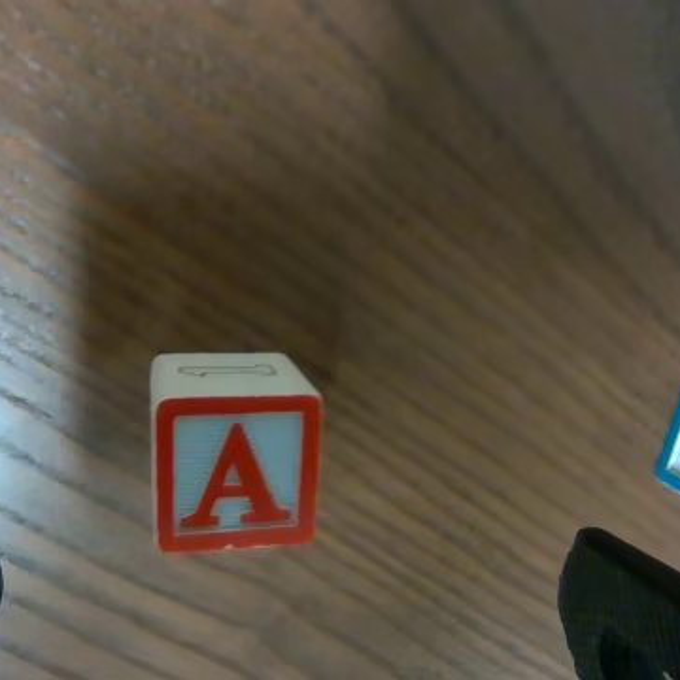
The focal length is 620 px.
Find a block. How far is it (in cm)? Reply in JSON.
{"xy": [238, 408], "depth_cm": 10.6}
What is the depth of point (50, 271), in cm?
12.6
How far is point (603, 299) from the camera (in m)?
0.15
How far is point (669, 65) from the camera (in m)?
0.14
